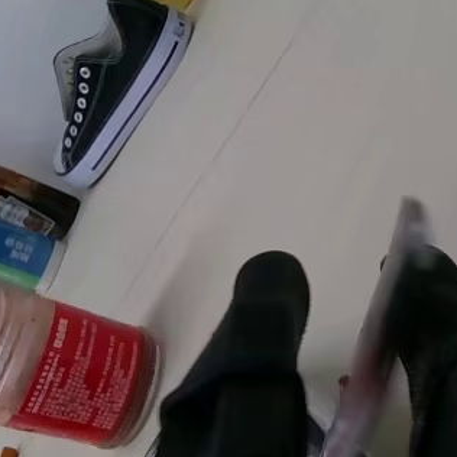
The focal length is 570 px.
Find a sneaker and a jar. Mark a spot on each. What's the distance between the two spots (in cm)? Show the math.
Sneaker: pixel (112, 74), depth: about 54.2 cm
Jar: pixel (44, 366), depth: about 24.3 cm
Difference across the image: about 21.7 cm
Depth difference = 54.2 - 24.3 = 29.9 cm
Distance = sqrt(difference across the image^2 + depth difference^2) = sqrt(21.7^2 + 29.9^2) = 36.9 cm
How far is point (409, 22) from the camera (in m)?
0.198
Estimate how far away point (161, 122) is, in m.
0.478
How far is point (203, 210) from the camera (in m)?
0.305
